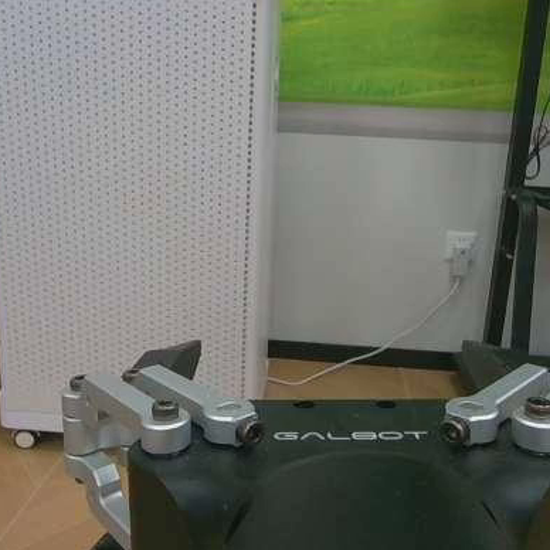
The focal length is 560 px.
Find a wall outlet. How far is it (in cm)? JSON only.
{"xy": [458, 243], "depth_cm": 160.1}
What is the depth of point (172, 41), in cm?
101.3
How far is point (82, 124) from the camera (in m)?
1.056
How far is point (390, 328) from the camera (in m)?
1.684
